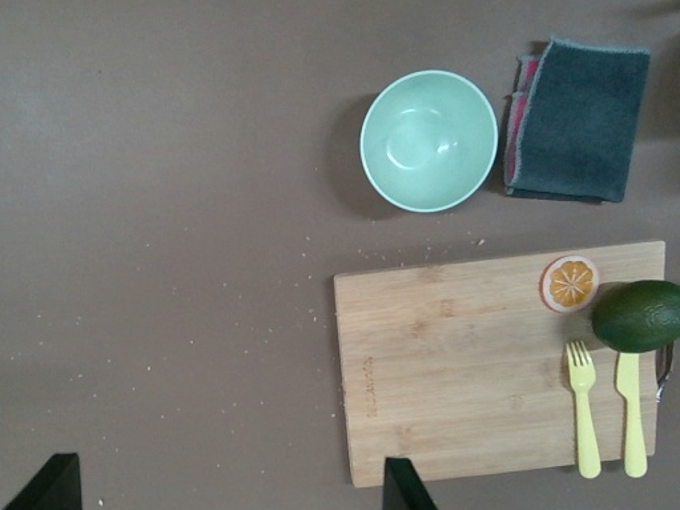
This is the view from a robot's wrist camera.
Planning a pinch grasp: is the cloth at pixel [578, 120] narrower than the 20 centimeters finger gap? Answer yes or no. yes
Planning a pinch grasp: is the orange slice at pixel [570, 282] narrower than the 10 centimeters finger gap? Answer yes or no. yes
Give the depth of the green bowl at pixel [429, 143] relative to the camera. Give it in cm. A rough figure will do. 48 centimeters
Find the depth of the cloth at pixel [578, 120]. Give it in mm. 474 millimeters
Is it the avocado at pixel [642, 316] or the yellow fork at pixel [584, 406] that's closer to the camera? the avocado
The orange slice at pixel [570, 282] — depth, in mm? 506 millimeters
